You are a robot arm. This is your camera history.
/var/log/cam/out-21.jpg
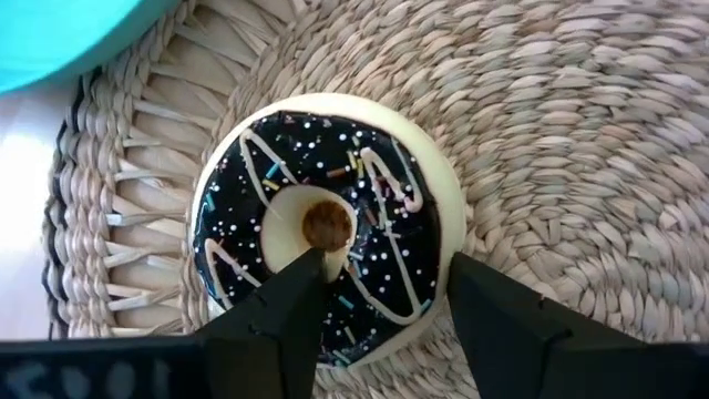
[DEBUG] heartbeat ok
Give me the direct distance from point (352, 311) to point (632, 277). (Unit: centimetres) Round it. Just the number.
9
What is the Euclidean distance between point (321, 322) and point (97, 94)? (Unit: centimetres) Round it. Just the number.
13
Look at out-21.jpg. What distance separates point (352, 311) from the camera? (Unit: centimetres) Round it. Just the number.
10
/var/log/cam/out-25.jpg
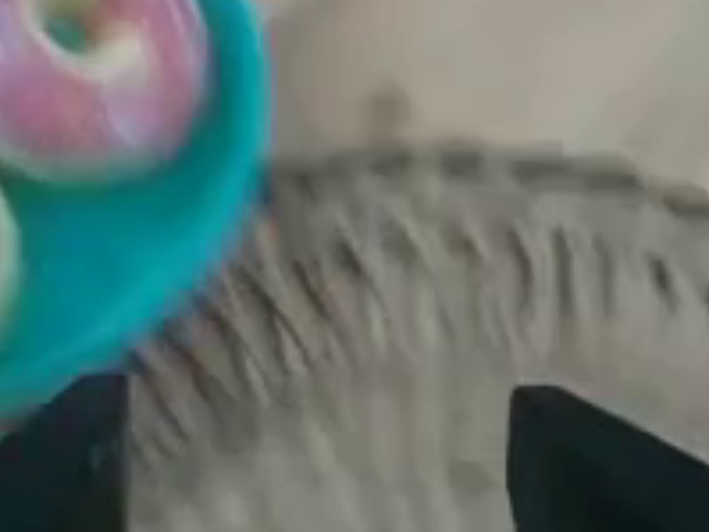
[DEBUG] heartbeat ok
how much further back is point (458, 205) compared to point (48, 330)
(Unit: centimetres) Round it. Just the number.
5
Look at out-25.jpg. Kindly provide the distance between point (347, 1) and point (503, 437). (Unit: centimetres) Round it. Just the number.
15
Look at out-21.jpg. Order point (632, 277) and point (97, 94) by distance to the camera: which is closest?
point (632, 277)
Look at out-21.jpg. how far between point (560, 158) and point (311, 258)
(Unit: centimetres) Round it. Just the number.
9
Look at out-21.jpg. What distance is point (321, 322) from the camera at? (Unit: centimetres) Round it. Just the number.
10
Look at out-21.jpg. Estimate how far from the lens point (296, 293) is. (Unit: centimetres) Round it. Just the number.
8
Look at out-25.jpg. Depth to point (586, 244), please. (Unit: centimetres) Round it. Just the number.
35
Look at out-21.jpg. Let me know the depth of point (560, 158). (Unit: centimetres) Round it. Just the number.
12
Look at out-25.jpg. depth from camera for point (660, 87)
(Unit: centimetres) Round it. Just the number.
38
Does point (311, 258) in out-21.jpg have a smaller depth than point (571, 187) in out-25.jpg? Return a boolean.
True
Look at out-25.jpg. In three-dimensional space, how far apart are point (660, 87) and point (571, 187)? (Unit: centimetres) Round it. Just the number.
5
